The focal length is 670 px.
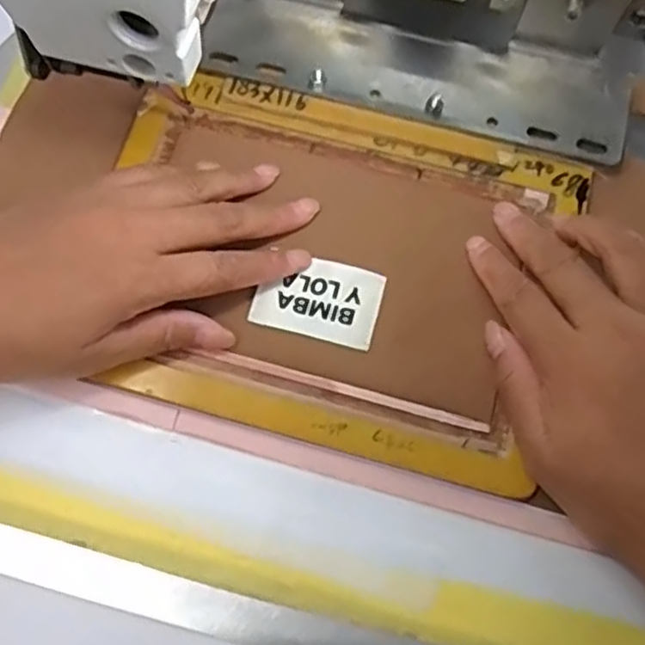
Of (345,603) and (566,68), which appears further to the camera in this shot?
(566,68)

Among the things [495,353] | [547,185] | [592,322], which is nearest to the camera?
[592,322]

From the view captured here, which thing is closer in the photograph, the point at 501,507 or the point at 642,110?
the point at 501,507

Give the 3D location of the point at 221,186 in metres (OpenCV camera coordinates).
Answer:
(-0.047, -0.064, 0.312)

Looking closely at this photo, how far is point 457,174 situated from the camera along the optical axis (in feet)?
1.10

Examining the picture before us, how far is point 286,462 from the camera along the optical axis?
0.960ft

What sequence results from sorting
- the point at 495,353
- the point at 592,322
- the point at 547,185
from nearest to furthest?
1. the point at 592,322
2. the point at 495,353
3. the point at 547,185

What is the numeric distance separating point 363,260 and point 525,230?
77 millimetres

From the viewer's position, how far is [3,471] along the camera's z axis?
0.29m

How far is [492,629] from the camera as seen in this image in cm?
27.2

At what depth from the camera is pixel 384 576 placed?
27.9cm

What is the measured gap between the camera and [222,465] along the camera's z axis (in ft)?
0.96

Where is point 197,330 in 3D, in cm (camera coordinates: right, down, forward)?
(-5.5, 0.4, 29.4)

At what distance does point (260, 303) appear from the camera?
0.31m

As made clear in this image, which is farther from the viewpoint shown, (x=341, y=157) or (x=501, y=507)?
(x=341, y=157)

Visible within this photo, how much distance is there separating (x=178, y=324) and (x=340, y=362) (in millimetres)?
75

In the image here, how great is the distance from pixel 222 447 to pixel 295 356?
0.05 m

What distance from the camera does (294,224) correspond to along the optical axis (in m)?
0.32

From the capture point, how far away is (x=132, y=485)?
0.965ft

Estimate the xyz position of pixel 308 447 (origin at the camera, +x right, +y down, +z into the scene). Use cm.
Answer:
(-0.6, 5.5, 29.3)

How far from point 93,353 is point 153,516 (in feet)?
0.25

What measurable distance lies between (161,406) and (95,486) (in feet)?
0.15

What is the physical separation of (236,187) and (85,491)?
15.4cm
